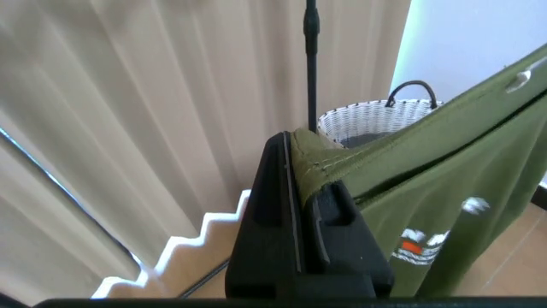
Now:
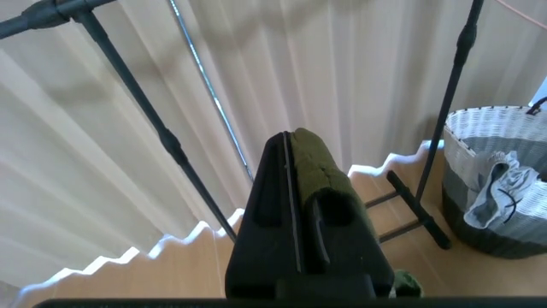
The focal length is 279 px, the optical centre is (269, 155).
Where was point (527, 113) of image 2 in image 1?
[386, 106]
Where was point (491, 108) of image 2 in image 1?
[356, 105]
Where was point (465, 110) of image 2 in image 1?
[335, 111]
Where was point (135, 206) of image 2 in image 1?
out of view
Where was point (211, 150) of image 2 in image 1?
[31, 208]
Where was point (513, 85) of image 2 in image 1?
[370, 88]
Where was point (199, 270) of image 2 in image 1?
out of view
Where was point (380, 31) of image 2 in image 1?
[229, 32]
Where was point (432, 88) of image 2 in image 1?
[301, 95]
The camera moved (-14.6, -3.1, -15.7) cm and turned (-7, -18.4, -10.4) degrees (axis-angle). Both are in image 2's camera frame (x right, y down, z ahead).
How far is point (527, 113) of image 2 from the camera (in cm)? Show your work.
Same point in image 1: (386, 106)
Lens distortion: small
Without the rotation = (386, 106) rotated by (7, 18.4, 10.4) degrees = (532, 92)
Disparity in y = 92 − 113 = -21 px
Pixels from centre = 92 − 155 = -63 px
Depth = (focal length × move down − pixels from centre × move ahead) ÷ disparity = (279 × (-3.1) − (-63) × (-15.7)) ÷ (-21) = (-864.9 − 989.1) ÷ (-21) = -1854 ÷ (-21) = 88.3 cm
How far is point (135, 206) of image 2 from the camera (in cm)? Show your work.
Same point in image 1: out of view, so can't triangulate
Depth ≈ 113.1 cm
